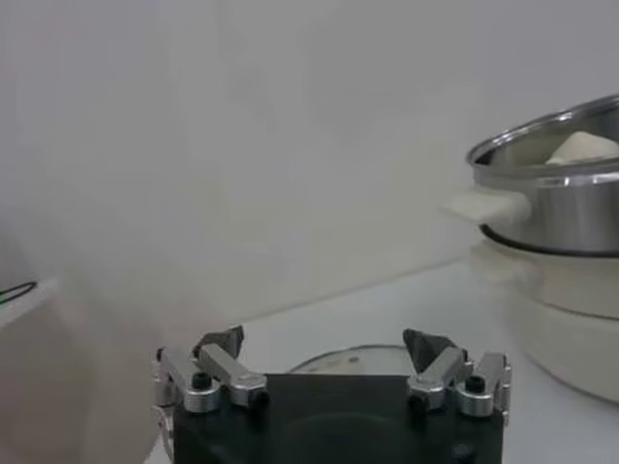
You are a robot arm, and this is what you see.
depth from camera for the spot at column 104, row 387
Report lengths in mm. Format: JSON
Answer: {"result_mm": 857}
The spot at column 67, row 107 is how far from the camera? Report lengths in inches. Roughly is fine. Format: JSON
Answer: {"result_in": 27}
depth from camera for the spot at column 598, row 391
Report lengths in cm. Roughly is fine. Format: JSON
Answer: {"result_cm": 35}
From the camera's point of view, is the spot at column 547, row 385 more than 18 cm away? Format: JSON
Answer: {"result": true}
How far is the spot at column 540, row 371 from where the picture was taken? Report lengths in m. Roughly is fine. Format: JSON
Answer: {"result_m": 0.42}
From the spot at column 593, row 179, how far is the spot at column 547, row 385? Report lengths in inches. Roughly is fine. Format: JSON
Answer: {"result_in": 9}
